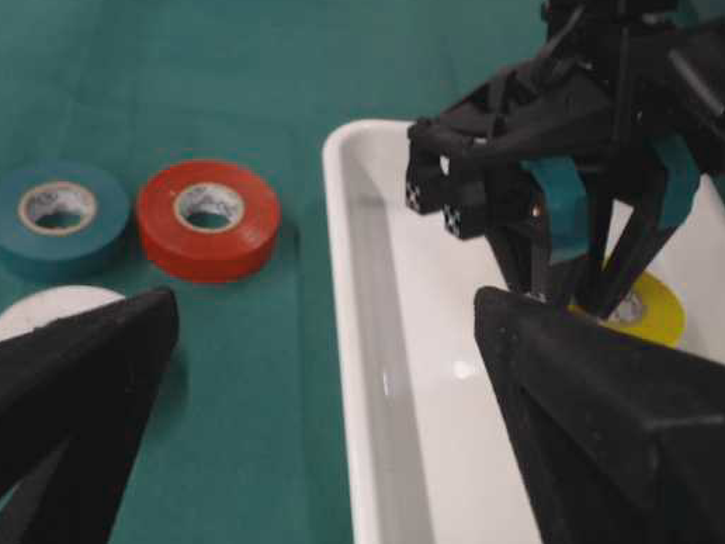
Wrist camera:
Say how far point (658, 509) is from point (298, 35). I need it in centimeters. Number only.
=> 55.5
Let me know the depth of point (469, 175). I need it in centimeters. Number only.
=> 35.4
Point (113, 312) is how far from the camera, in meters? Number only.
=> 0.132
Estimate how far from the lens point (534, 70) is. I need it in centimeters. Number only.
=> 34.8
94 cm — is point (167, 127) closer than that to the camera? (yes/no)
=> yes
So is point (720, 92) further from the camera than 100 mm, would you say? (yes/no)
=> yes
